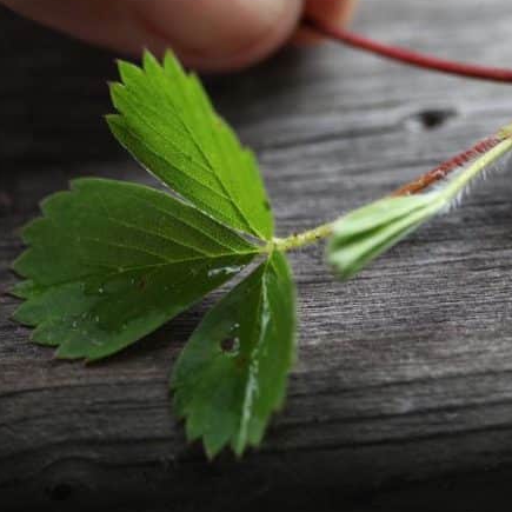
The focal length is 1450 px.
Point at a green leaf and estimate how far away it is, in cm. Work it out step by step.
Pixel: (118, 265)
Opposite edges: (17, 293), (238, 235)
Size in pixels = sqrt((238 - 17)^2 + (293 - 235)^2) = 228 px
Actual size: about 2.2 cm
Depth = focal length * actual size / size in pixels = 1450 * 2.2 / 228 = 14.0 cm
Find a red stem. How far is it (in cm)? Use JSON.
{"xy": [426, 59], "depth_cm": 17.3}
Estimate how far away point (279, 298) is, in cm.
13.7
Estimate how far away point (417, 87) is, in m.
0.17
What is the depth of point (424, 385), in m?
0.14
